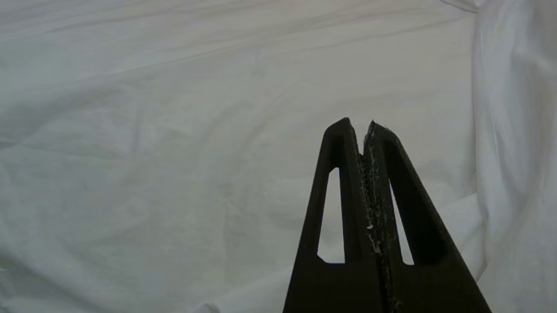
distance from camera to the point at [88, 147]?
Roughly 16.2 in
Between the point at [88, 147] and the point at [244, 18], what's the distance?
Roughly 9.1 in
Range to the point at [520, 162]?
Roughly 12.5 in
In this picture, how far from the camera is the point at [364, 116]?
Roughly 14.8 in
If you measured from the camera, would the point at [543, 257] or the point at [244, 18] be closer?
The point at [543, 257]
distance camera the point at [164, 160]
Roughly 15.6 in
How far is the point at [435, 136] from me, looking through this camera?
Roughly 14.2 in
